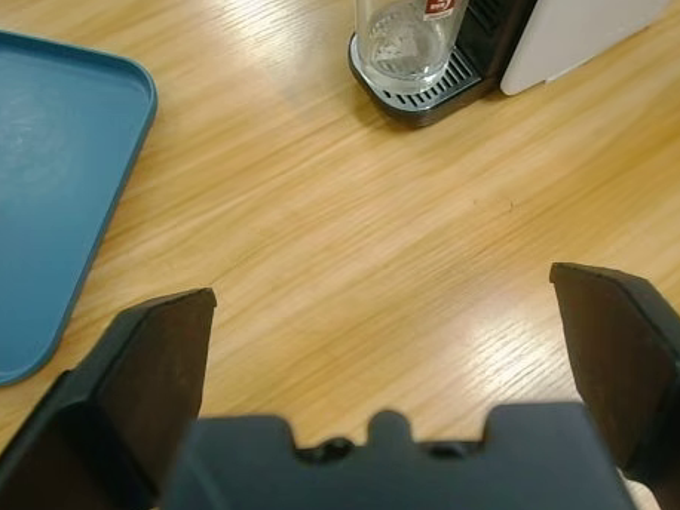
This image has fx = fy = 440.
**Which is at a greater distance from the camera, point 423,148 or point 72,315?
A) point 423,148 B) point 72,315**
A

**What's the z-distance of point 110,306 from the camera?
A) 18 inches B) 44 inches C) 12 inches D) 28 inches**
C

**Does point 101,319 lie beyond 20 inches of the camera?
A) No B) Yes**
A

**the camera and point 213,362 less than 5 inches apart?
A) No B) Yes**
A

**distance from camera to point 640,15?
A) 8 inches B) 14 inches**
B

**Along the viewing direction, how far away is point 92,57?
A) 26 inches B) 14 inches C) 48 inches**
B

